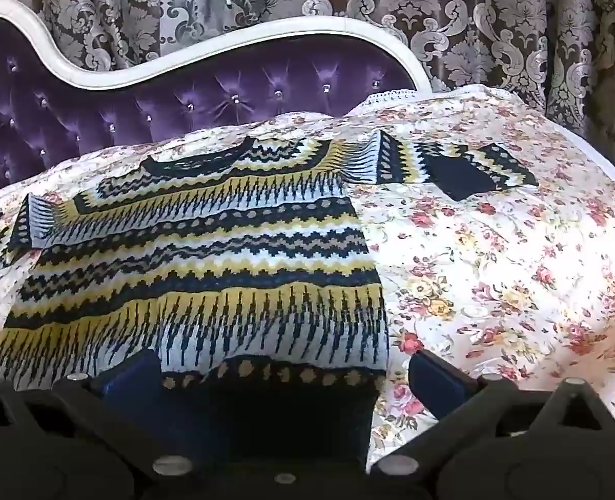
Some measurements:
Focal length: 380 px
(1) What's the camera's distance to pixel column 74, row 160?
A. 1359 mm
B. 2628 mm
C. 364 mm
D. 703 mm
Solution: D
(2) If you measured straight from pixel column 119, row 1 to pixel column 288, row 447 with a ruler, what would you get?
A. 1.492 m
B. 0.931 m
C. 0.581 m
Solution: B
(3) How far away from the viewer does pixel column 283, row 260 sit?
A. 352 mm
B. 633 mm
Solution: A
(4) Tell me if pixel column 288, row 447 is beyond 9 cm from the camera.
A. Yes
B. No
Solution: A
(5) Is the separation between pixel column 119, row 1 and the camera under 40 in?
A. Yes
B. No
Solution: A
